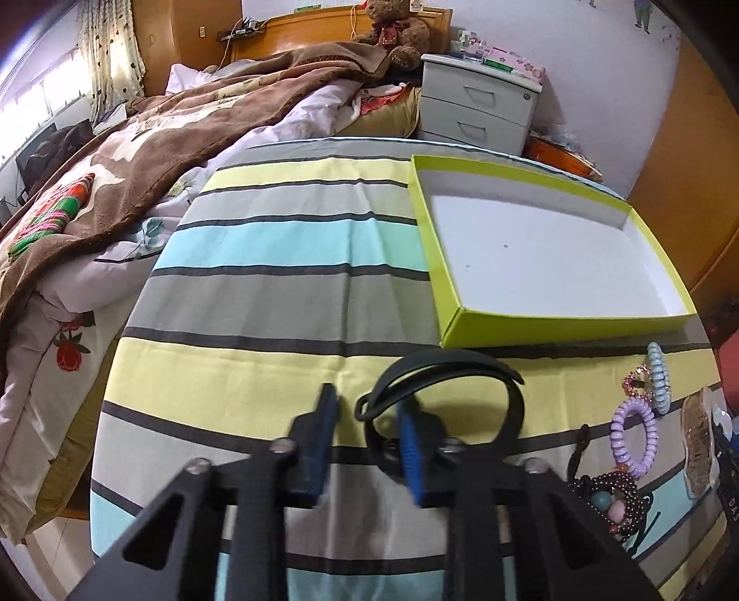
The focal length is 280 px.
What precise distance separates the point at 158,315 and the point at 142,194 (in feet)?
1.104

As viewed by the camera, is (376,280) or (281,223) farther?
(281,223)

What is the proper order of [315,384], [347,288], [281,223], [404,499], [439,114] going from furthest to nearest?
[439,114] > [281,223] > [347,288] > [315,384] > [404,499]

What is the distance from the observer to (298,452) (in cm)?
7.8

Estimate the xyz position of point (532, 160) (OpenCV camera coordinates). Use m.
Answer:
(0.677, -0.640, 0.873)

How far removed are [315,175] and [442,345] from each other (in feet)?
0.619

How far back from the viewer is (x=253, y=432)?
0.116 m

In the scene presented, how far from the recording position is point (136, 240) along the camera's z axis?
29.3 centimetres

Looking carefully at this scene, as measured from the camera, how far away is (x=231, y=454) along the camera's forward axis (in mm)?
110

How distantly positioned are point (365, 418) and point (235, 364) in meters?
0.072

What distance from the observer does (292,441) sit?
0.081m

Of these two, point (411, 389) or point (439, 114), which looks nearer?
point (411, 389)

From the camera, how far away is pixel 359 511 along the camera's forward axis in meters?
0.099

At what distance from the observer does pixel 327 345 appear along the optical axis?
14.1cm

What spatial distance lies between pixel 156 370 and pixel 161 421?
32mm

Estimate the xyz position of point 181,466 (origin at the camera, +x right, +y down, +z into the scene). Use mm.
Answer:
(-89, 72, 103)

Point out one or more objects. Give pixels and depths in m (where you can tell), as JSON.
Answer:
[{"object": "grey nightstand", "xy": [480, 107], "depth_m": 0.685}, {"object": "black band", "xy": [462, 361]}, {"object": "green box", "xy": [554, 318], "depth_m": 0.113}, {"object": "brown blanket", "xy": [138, 162]}]

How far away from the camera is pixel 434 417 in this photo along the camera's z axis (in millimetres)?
98
